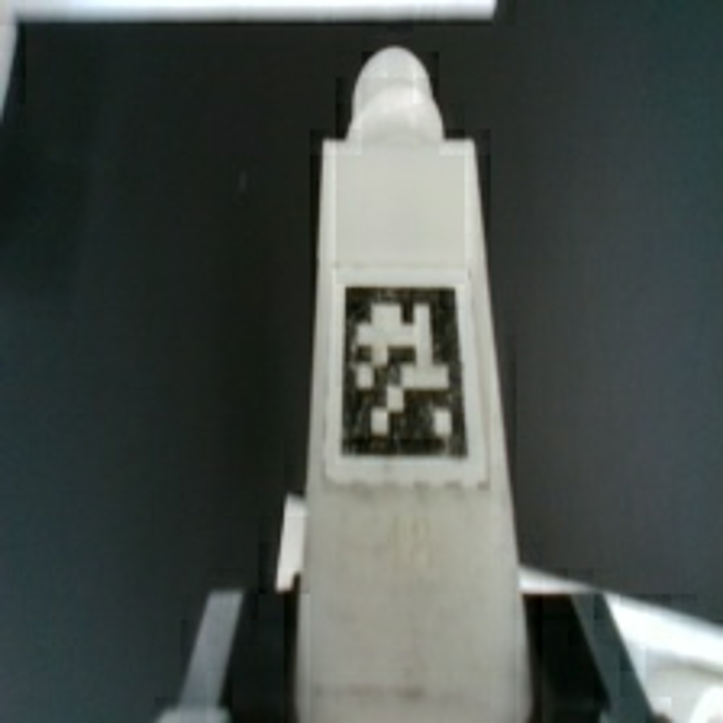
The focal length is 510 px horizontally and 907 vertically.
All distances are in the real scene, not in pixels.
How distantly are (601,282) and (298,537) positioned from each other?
0.422ft

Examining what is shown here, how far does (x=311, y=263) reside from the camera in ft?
0.625

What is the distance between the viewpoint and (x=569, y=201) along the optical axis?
0.663 feet

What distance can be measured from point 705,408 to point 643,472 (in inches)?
1.19

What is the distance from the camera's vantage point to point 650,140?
0.208m

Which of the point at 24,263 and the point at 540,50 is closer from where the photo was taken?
the point at 24,263

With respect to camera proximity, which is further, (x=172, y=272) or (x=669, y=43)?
(x=669, y=43)

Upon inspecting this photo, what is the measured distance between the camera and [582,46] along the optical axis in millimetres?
211

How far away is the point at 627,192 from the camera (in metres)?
0.205

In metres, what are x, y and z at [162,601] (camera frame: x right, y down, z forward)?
(-0.069, 0.047, 0.173)

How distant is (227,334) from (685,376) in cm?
17.5

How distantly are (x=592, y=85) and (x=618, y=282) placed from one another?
0.047 m

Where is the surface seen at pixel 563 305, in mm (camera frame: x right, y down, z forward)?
(76, -11, 197)

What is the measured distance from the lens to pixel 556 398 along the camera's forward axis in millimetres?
193

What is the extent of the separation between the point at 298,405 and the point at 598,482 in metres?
0.113

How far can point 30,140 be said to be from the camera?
18.7cm

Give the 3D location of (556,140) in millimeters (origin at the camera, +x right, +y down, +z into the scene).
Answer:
(76, -48, 205)

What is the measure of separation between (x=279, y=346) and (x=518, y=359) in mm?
90

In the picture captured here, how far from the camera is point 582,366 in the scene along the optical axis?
0.641 ft

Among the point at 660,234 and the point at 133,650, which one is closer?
the point at 133,650

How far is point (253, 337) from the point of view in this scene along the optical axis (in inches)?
7.30
